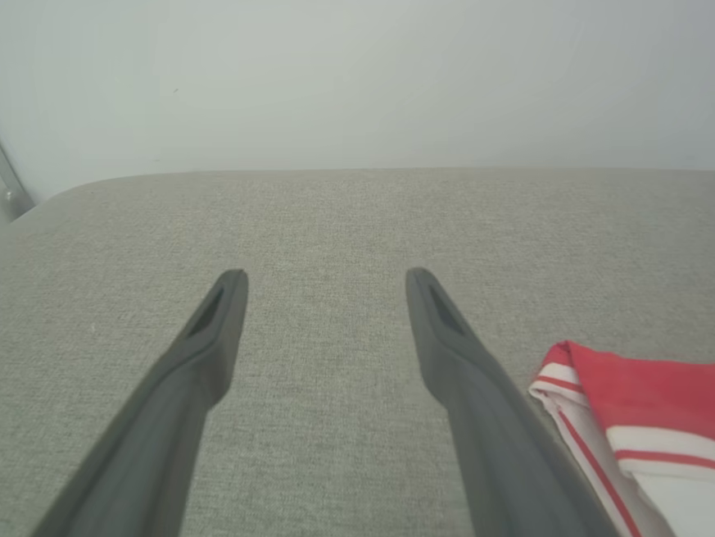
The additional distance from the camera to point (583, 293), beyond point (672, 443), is nine centimetres.
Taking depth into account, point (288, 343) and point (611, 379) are sixteen centimetres apart.
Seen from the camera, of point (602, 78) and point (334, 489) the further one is point (602, 78).
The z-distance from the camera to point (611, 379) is nineteen centimetres.
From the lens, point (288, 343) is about twenty-three centimetres away.
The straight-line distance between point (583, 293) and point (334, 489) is nineteen centimetres.
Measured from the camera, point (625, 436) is seventeen centimetres away.
